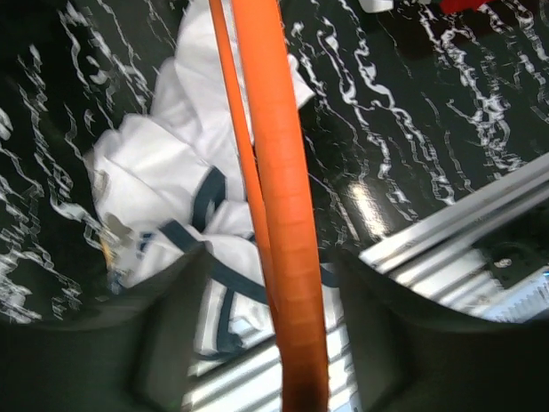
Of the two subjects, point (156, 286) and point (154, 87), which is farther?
point (154, 87)

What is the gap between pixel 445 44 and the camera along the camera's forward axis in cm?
47.9

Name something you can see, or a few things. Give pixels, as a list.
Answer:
- hanger [276, 170]

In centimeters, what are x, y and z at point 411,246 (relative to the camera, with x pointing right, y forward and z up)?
(16.7, 41.9, -4.9)

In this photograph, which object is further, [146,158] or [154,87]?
[154,87]

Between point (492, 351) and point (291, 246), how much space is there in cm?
3.6

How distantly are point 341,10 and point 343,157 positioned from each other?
0.204 m

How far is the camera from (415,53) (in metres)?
0.467

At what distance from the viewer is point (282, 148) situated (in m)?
0.067

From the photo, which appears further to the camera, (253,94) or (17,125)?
(17,125)

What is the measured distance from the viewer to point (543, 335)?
0.037m

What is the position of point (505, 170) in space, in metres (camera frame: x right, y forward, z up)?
(0.312, 0.462, 0.048)

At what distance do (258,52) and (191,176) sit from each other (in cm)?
24.5

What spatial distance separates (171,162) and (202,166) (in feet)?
0.090

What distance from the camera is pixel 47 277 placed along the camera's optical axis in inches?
13.45

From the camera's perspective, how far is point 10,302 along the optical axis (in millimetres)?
332

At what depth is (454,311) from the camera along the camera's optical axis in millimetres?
80

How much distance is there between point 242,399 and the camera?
0.354 meters
